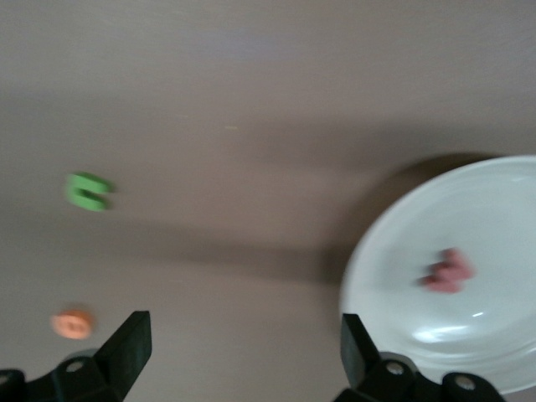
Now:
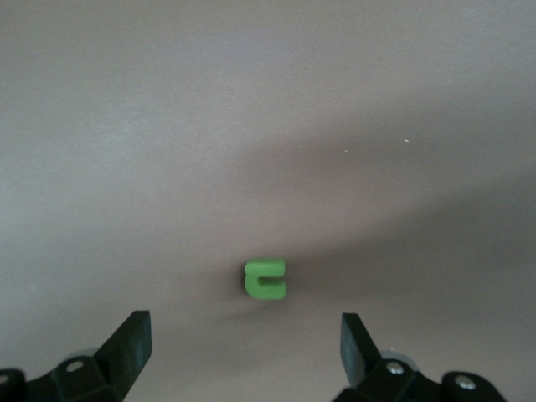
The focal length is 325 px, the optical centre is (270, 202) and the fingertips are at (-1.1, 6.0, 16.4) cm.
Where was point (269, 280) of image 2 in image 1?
[86, 193]
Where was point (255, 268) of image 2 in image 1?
[77, 179]
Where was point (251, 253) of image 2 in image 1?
[85, 168]
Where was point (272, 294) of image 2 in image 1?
[85, 204]
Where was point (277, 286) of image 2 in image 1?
[91, 200]
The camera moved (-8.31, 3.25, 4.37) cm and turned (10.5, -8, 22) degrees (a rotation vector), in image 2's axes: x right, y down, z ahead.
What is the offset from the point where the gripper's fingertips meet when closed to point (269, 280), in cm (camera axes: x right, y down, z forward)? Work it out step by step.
Match in image 1: (86, 193)
Lens distortion: small
With the camera's turn undone = (86, 193) rotated by (-10.5, 8, -22) degrees = (157, 310)
Shift in x = 157 - 269 = -112 px
Pixels from centre = 157 - 270 = -113 px
Depth = (focal length * move right - pixels from centre * move ahead) / shift = (325 * (-8.31) - (-113) * 4.37) / (-112) = (-2700.75 - (-493.81)) / (-112) = -2206.94 / (-112) = 19.7 cm
Right of the camera = (x - centre x) * depth / focal length = (269 - 270) * 19.7 / 325 = -0.1 cm
Down from the camera = (y - centre y) * depth / focal length = (280 - 202) * 19.7 / 325 = 4.7 cm
From the fingertips = (right, down, depth) - fingertips = (-0.1, 4.7, 19.7) - (-1.1, 6.0, 16.4) = (1.0, -1.3, 3.3) cm
Between the fingers? no
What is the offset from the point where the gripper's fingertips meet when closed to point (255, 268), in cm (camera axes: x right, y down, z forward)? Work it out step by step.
Match in image 1: (77, 179)
Lens distortion: small
With the camera's turn undone = (77, 179) rotated by (-10.5, 8, -22) degrees = (146, 299)
Shift in x = 146 - 255 = -109 px
Pixels from centre = 146 - 270 = -124 px
Depth = (focal length * move right - pixels from centre * move ahead) / shift = (325 * (-8.31) - (-124) * 4.37) / (-109) = (-2700.75 - (-541.88)) / (-109) = -2158.87 / (-109) = 19.8 cm
Right of the camera = (x - centre x) * depth / focal length = (255 - 270) * 19.8 / 325 = -0.9 cm
Down from the camera = (y - centre y) * depth / focal length = (268 - 202) * 19.8 / 325 = 4.0 cm
From the fingertips = (right, down, depth) - fingertips = (-0.9, 4.0, 19.8) - (-1.1, 6.0, 16.4) = (0.2, -2.0, 3.4) cm
Between the fingers? no
